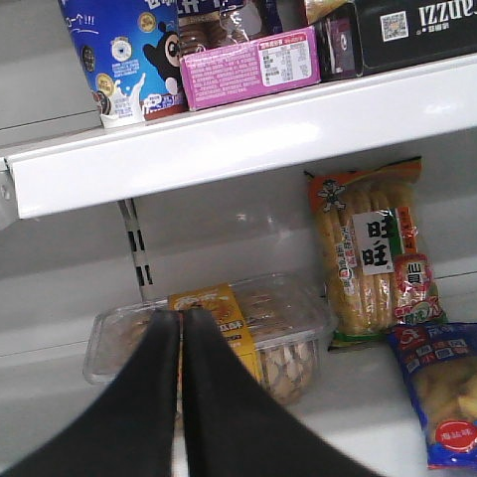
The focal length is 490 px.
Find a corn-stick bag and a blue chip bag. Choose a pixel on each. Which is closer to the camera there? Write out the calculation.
Corn-stick bag: pixel (377, 268), depth ≈ 55.6 cm
Blue chip bag: pixel (448, 362), depth ≈ 44.4 cm
Compare the depths: 44.4 < 55.6
Answer: blue chip bag
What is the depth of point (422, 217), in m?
0.622
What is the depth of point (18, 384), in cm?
64.7
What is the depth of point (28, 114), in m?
0.605
